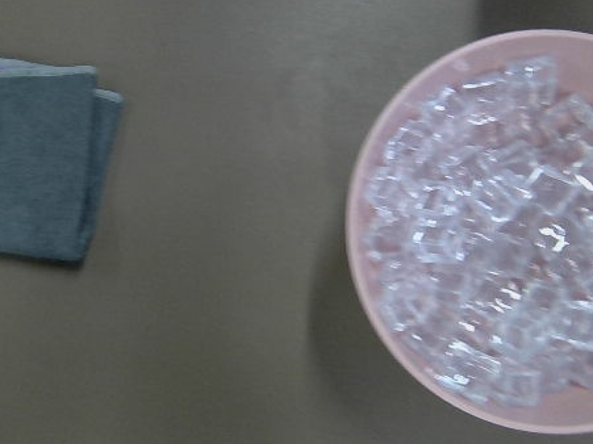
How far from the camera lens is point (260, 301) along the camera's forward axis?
39.2 cm

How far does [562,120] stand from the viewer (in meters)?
0.353

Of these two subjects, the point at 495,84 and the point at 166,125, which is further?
the point at 166,125

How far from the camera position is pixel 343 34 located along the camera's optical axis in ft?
1.360

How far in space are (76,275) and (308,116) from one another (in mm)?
185

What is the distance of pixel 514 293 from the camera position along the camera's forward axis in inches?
13.67

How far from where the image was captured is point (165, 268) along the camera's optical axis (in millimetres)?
392

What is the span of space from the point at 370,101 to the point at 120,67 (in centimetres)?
17.0

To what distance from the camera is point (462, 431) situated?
0.388 m

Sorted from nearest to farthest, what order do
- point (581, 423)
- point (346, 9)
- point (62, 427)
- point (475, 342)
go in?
point (581, 423) < point (475, 342) < point (62, 427) < point (346, 9)

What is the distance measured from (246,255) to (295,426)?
0.112m

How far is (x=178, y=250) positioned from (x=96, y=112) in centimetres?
10.6

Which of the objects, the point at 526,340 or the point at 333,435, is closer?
the point at 526,340

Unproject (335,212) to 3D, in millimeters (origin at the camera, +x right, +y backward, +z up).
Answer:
(26, -400, 6)

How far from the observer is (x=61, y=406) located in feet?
1.246

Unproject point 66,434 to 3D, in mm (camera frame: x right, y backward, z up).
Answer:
(-146, -378, -135)

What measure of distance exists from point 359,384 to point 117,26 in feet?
0.943

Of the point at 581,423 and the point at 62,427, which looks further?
the point at 62,427

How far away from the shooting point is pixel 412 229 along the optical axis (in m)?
0.349

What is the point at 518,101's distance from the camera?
349 mm

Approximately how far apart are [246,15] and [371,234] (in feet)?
0.589

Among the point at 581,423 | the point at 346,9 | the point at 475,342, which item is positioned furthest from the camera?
the point at 346,9

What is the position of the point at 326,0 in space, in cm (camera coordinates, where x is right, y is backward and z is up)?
(2.0, -41.7, 15.1)
